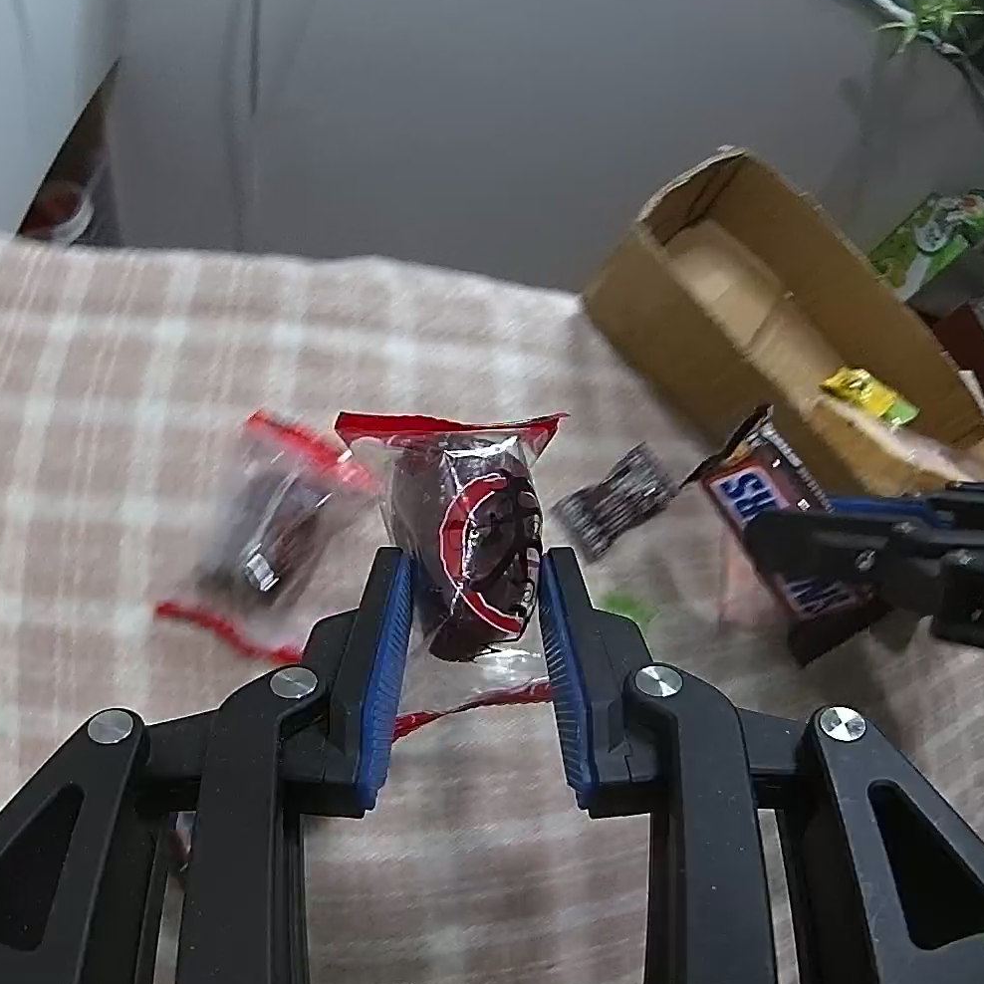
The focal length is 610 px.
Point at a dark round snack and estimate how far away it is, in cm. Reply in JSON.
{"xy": [467, 512], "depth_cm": 11.1}
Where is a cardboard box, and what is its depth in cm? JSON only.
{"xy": [733, 292], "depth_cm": 34.1}
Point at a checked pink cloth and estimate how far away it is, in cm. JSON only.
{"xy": [30, 422], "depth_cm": 18.3}
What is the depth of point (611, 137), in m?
0.65
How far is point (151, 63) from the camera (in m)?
0.49
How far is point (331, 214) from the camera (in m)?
0.72
